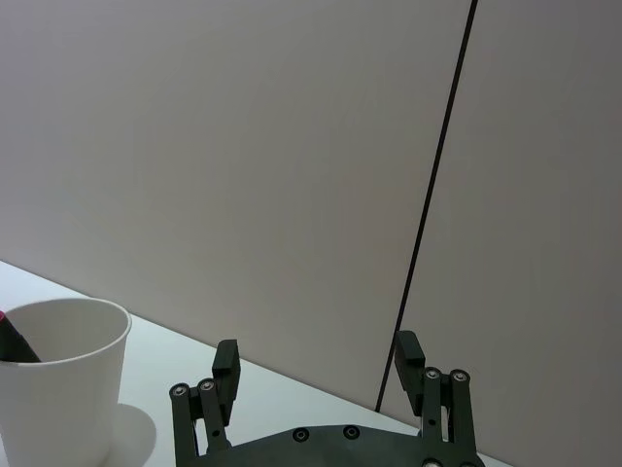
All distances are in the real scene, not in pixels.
The straight-line distance between the point at (263,418) and the point at (579,51) is 16.1 inches.
Looking through the camera, the point at (159,151) is about 17.2 inches away.
Going straight from the point at (93,389) to the point at (126,357) covers 8.3 inches.
The distance from the camera to the point at (93,389) is 10.1 inches.
The camera sees the point at (579,51) at a depth of 10.4 inches.
The distance from the camera to the point at (126,357) comes out to 17.8 inches.
Seen from the camera, of the point at (547,80) and the point at (263,418) the further one is the point at (263,418).
